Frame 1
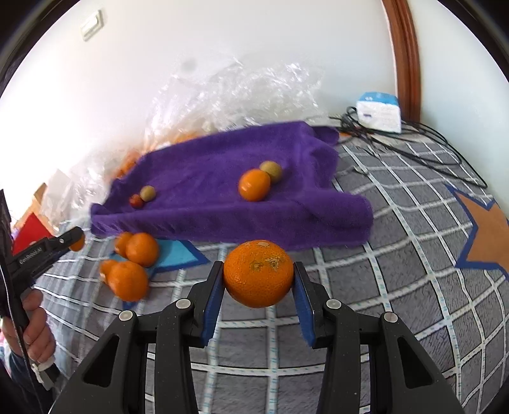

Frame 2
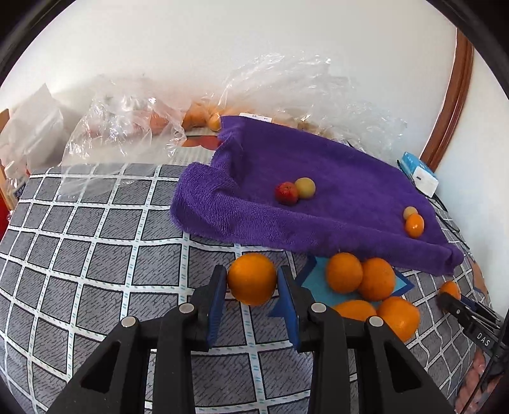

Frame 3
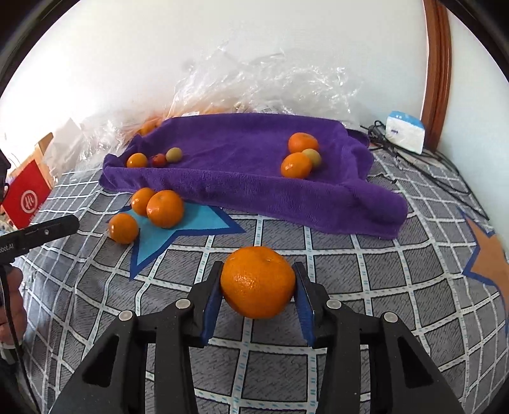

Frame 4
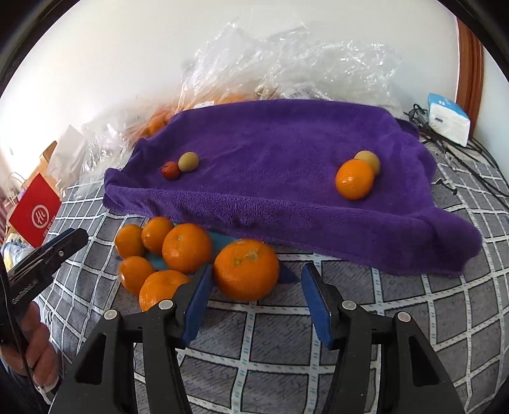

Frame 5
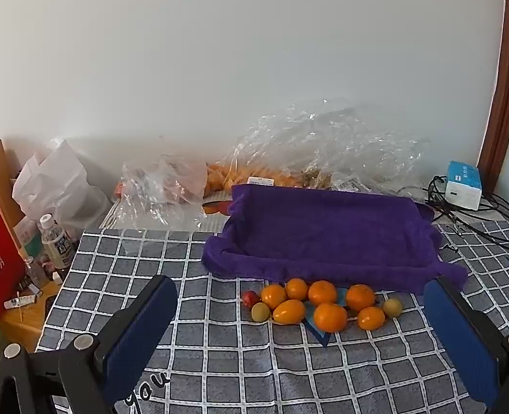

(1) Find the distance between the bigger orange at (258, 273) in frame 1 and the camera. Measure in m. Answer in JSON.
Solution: {"answer_m": 0.097}
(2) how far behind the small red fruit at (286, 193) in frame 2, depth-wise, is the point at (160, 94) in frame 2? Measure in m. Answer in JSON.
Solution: {"answer_m": 0.061}
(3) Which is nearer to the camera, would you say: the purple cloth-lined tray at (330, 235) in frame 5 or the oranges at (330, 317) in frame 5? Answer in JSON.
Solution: {"answer": "oranges"}
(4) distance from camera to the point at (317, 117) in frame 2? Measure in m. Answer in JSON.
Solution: {"answer_m": 0.334}
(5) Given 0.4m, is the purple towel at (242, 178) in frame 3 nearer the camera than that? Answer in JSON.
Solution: {"answer": true}
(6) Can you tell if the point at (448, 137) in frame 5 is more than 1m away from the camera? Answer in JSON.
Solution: {"answer": false}
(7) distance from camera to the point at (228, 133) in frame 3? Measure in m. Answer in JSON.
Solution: {"answer_m": 0.330}
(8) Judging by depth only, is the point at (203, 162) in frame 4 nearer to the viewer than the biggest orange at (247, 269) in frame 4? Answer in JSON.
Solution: {"answer": false}
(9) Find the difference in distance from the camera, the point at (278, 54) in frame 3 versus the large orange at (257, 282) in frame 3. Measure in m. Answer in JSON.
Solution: {"answer_m": 0.246}
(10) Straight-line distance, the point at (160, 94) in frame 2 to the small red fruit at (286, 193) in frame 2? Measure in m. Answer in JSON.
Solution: {"answer_m": 0.265}
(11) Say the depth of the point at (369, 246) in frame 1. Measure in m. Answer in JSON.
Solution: {"answer_m": 0.143}
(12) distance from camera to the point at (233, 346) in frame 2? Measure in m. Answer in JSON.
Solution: {"answer_m": 0.101}
